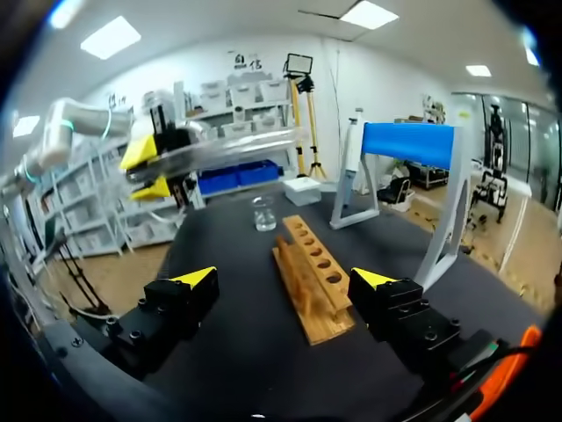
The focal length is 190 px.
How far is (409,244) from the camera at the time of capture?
355 mm

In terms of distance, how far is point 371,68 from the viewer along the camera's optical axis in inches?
89.74

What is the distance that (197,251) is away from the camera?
17.76 inches

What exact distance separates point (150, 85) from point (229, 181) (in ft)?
6.136

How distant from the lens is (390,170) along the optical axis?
9.534 ft

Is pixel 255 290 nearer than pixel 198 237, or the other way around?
pixel 255 290

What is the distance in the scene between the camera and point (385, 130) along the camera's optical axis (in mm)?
304

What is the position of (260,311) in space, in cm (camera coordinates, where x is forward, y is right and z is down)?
(26.7, -4.0, 17.4)

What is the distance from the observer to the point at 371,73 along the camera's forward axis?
231.8 cm

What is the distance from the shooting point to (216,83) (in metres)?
1.563

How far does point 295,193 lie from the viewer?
641 millimetres

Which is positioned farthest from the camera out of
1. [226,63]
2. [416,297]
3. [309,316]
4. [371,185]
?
[226,63]

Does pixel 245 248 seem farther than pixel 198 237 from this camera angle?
No

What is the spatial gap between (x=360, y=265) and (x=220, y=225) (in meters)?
0.446

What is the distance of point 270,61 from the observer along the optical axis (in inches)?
76.75

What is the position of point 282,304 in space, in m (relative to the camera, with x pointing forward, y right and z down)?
(0.276, -0.004, 0.165)

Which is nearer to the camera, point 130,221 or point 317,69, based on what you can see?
point 130,221

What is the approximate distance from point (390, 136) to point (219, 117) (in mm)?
2139

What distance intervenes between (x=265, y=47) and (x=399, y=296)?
9.349 feet

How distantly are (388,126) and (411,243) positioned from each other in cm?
27.1

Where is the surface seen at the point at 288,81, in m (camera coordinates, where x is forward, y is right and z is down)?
(1.619, 0.039, -1.285)

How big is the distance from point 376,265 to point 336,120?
259.8cm

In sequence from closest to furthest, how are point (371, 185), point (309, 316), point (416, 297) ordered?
1. point (416, 297)
2. point (309, 316)
3. point (371, 185)
